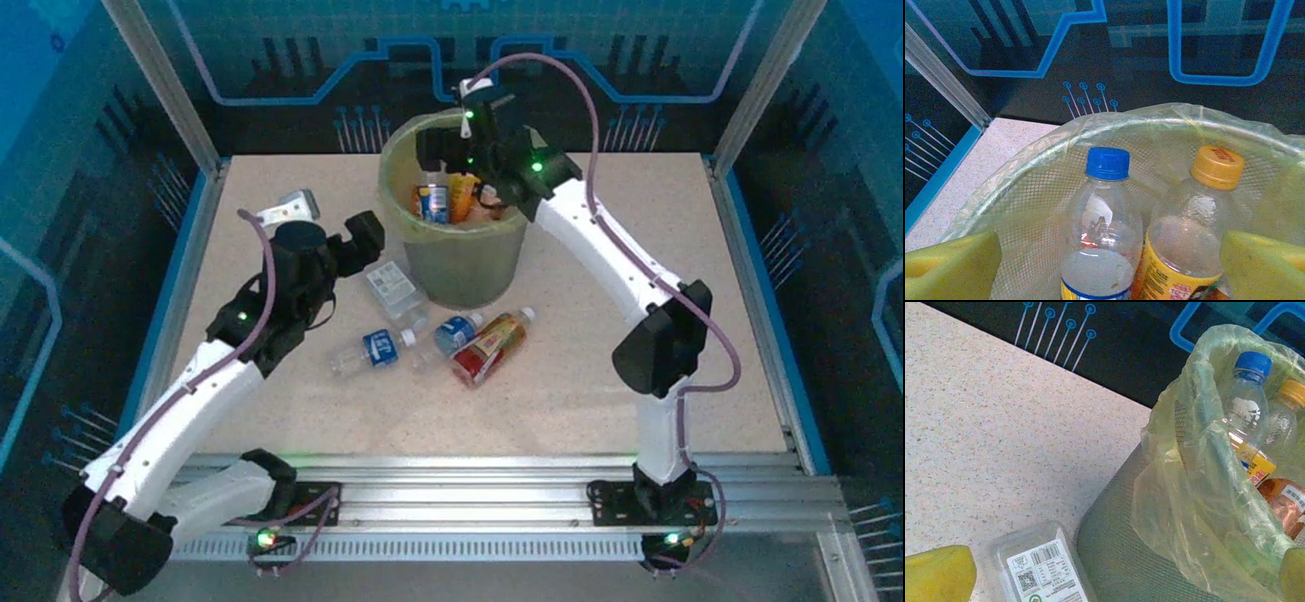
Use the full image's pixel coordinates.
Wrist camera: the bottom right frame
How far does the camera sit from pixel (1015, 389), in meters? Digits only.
0.498
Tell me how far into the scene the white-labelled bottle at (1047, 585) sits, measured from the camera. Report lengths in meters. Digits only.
0.310
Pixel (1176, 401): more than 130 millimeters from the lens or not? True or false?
true
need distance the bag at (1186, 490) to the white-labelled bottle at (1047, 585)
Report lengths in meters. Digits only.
0.200
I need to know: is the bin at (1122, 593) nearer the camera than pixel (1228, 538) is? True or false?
false
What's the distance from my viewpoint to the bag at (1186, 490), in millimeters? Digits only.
179
